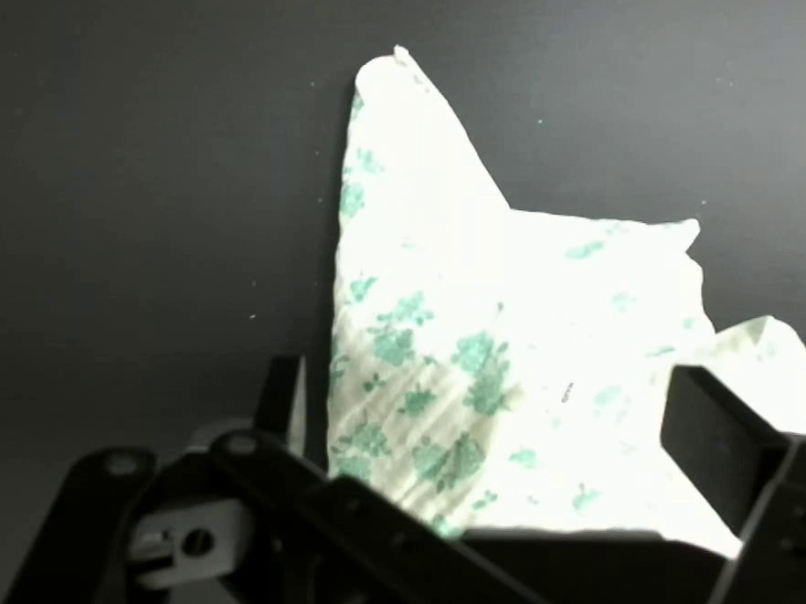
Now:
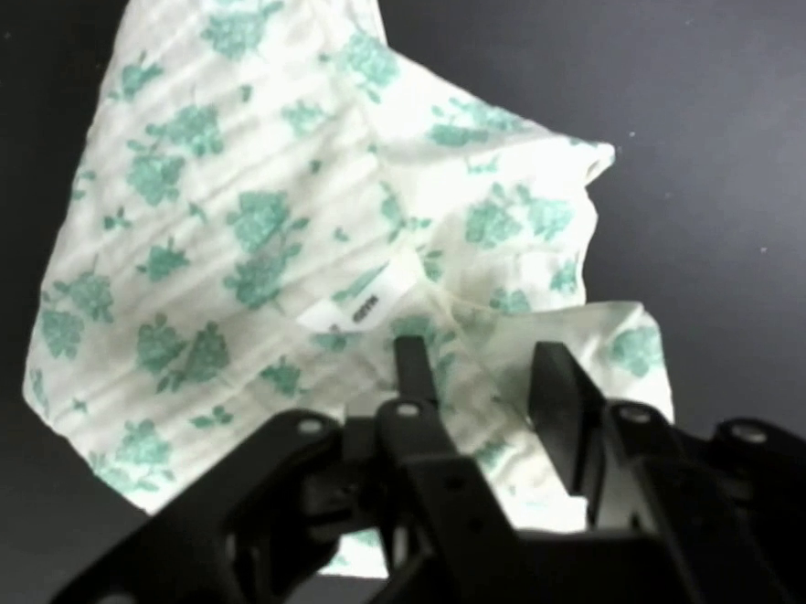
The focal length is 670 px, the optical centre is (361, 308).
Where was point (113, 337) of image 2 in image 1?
[395, 463]
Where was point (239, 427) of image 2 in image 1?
[504, 500]
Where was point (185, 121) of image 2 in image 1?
[404, 305]
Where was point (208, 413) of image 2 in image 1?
[481, 496]
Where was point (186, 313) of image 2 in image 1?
[444, 431]
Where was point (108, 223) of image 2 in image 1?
[367, 386]
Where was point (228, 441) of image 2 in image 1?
[501, 512]
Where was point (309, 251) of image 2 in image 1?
[515, 363]
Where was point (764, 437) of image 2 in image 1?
on the gripper
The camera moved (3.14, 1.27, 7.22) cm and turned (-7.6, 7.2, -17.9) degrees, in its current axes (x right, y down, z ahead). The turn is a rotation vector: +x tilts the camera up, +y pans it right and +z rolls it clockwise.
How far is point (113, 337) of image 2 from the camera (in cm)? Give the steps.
Same point in image 1: (395, 463)
Lens distortion: small
Corrected for the turn = (395, 463) rotated by (7.6, -7.2, 17.9) degrees = (277, 363)
Shift in x = 277 - 113 = 164 px
Pixels from centre = 277 - 361 = -84 px
Depth = (focal length * move right - pixels from centre * move ahead) / shift = (670 * 3.14 - (-84) * 7.22) / 164 = (2103.8 - (-606.48)) / 164 = 2710.28 / 164 = 16.5 cm
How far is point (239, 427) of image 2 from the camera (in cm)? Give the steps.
Same point in image 1: (504, 500)
Lens distortion: small
Corrected for the turn = (504, 500) rotated by (7.6, -7.2, 17.9) degrees = (367, 426)
Shift in x = 367 - 239 = 128 px
Pixels from centre = 367 - 361 = 6 px
Depth = (focal length * move right - pixels from centre * move ahead) / shift = (670 * 3.14 - 6 * 7.22) / 128 = (2103.8 - 43.32) / 128 = 2060.48 / 128 = 16.1 cm
